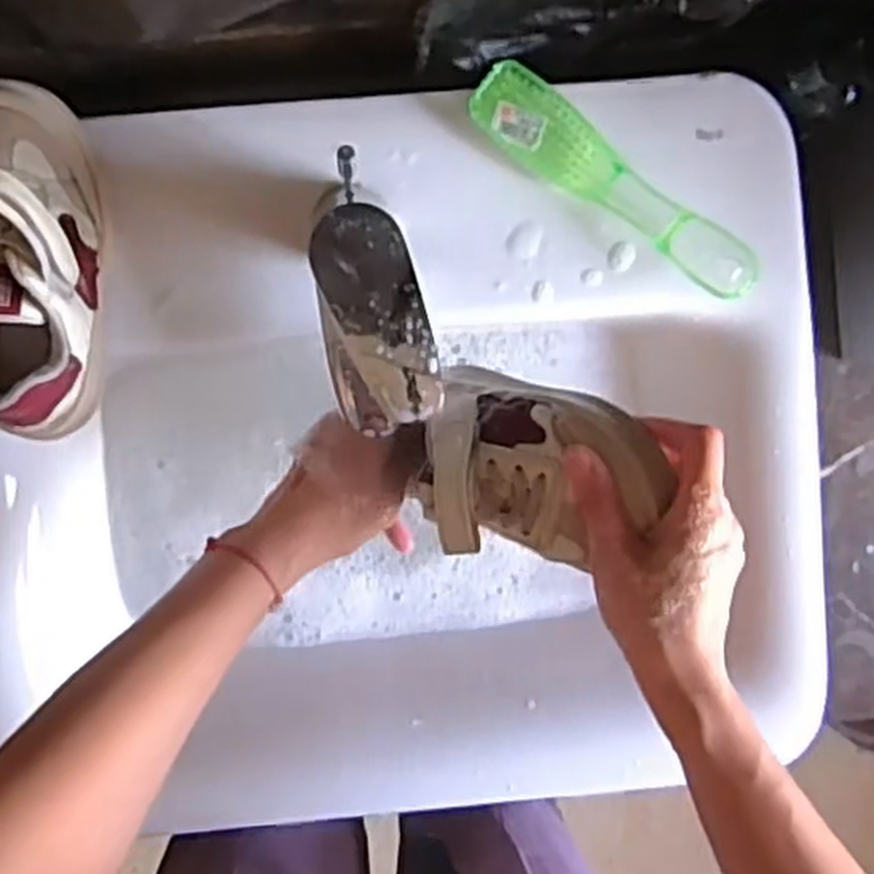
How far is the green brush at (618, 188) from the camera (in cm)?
55.1
